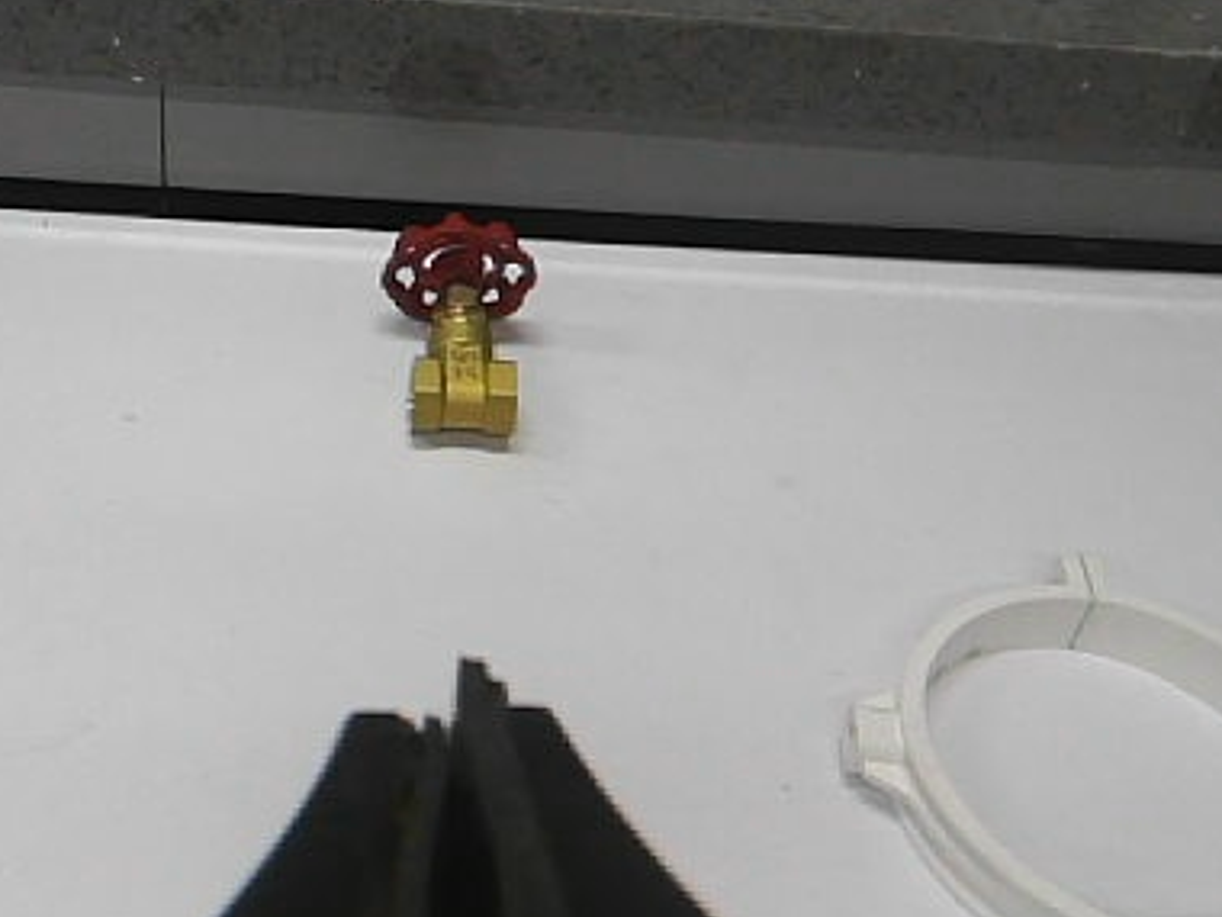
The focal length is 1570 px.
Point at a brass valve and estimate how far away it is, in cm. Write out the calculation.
Pixel: (458, 271)
Edge pixels: (453, 431), (462, 215)
Span in the image = √((462 − 453)² + (431 − 215)²) = 216 px
True span ≈ 7.4 cm
Distance from the camera = focal length × true span / span in the image = 1570 × 7.4 / 216 = 53.8 cm
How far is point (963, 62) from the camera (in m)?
0.554
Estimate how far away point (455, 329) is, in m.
0.515
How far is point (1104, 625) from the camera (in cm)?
45.9
